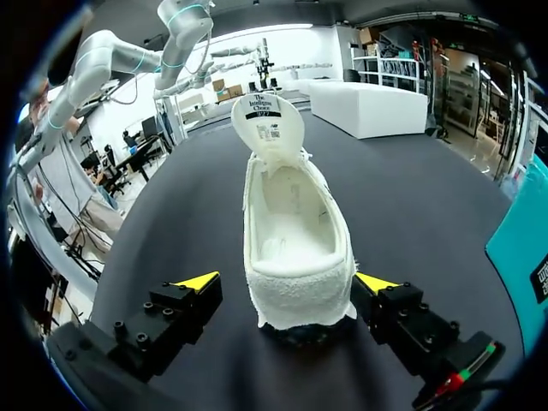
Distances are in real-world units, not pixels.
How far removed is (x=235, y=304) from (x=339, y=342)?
113 mm

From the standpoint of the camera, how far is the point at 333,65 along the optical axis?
3362 millimetres

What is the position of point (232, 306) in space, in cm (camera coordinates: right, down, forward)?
(-5.9, 10.3, 16.8)

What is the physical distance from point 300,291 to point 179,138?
2.270 m

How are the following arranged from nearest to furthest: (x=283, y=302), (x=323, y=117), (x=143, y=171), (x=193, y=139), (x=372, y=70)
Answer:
(x=283, y=302), (x=323, y=117), (x=193, y=139), (x=143, y=171), (x=372, y=70)

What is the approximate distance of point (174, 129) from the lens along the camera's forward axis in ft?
5.378

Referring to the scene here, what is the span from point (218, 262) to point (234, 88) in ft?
14.351

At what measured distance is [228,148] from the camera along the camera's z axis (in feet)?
1.728

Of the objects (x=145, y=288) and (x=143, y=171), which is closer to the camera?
(x=145, y=288)

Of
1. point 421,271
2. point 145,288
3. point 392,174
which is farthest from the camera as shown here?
point 392,174

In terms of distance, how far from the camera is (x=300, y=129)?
0.490ft

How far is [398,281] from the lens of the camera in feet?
0.515

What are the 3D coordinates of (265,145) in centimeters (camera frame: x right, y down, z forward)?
(-2.0, -6.1, 15.9)

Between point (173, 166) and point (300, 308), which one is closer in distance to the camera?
point (300, 308)

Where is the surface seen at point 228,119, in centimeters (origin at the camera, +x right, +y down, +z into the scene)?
(-39.3, -61.2, 104.8)

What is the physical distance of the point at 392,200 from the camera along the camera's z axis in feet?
0.812

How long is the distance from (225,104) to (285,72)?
2313 mm

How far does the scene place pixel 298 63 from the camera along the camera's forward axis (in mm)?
3278

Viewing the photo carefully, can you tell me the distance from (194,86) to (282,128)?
1.774 metres

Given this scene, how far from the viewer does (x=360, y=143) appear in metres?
0.414

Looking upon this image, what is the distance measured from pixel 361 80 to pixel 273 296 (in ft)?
17.125

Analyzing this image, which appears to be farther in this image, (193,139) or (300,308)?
(193,139)

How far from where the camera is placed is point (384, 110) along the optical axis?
38.3cm
